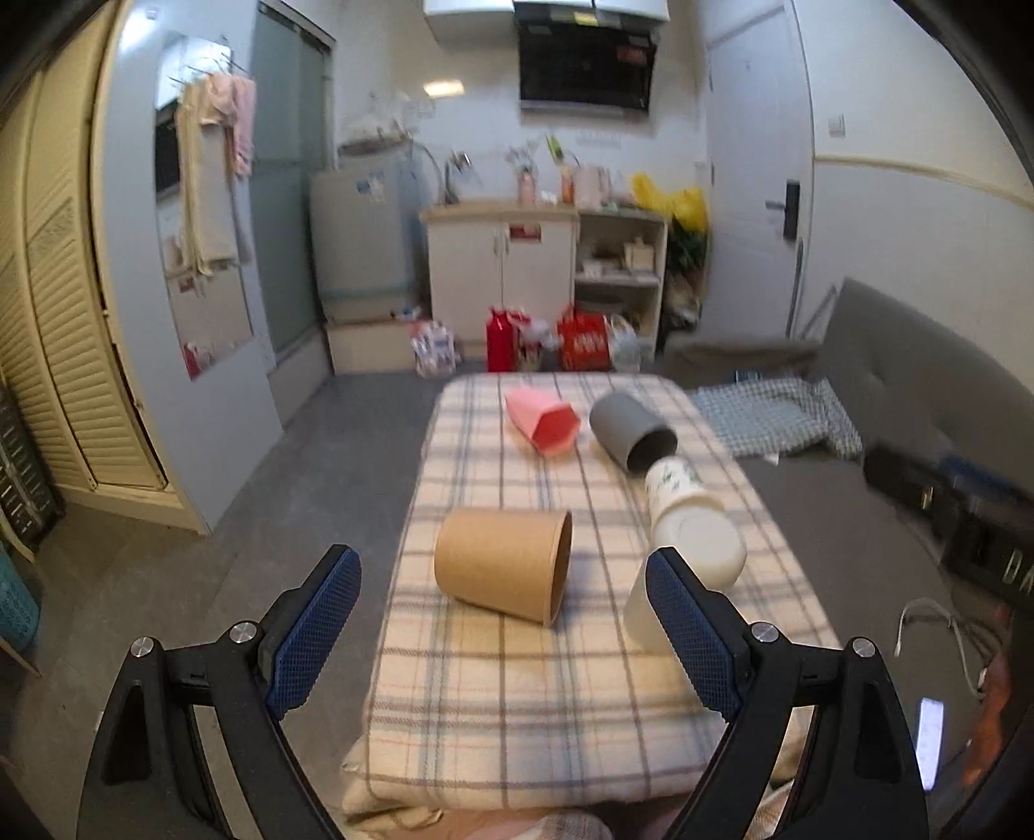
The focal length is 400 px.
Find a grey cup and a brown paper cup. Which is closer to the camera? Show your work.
Grey cup: pixel (630, 424), depth ≈ 42.5 cm
Brown paper cup: pixel (504, 561), depth ≈ 26.2 cm
Comparison: 26.2 < 42.5
Closer: brown paper cup
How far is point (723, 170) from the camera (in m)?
1.50
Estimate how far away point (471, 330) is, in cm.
199.2
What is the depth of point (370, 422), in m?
1.57
